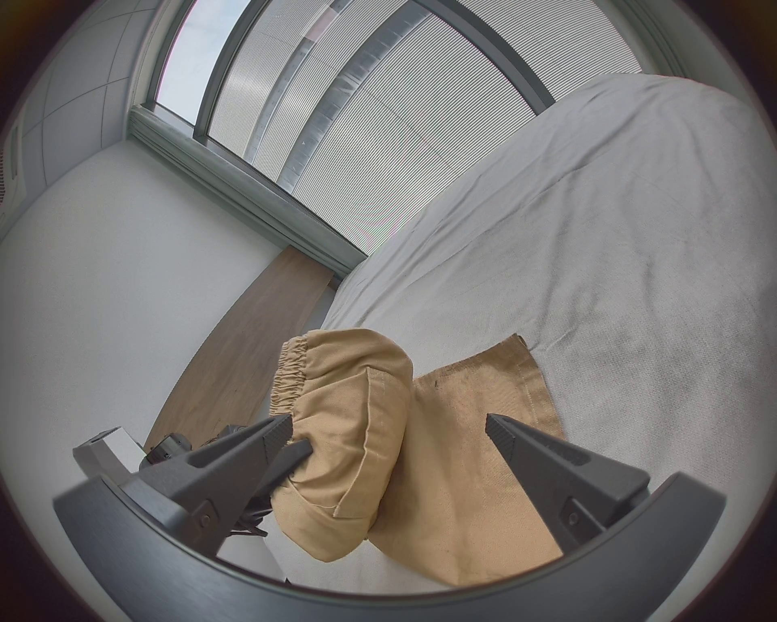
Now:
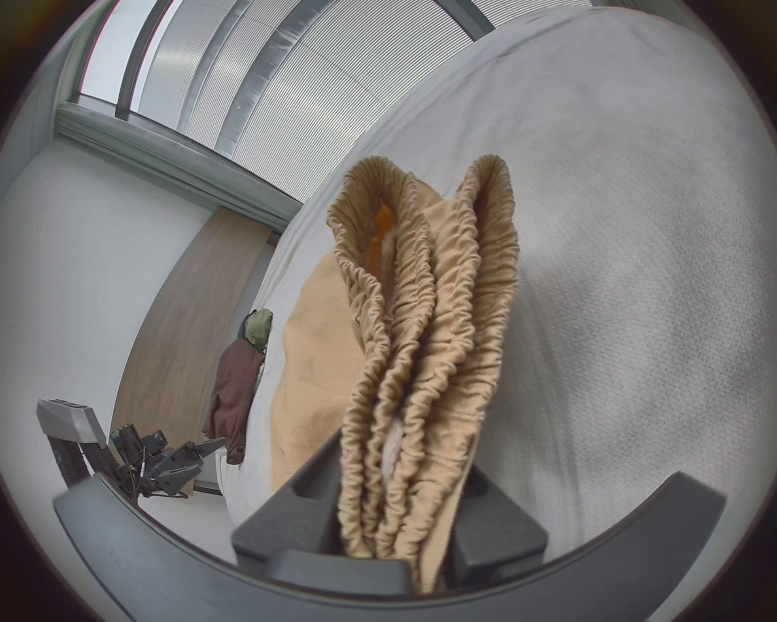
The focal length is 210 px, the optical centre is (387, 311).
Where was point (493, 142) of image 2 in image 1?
[574, 313]
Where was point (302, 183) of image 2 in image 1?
[363, 231]
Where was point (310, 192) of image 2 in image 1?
[373, 244]
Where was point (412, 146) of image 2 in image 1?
[500, 267]
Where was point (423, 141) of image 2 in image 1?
[510, 267]
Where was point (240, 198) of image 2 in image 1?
[308, 241]
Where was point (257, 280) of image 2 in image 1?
[316, 320]
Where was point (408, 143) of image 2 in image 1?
[494, 259]
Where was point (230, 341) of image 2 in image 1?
hidden
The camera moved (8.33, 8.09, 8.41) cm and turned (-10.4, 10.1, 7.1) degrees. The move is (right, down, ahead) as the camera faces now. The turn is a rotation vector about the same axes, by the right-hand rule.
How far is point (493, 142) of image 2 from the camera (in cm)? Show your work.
Same point in image 1: (574, 313)
Lens distortion: too large to triangulate
Depth ≈ 13.3 cm
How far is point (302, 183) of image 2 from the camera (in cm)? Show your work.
Same point in image 1: (363, 231)
Lens distortion: too large to triangulate
Depth ≈ 111.3 cm
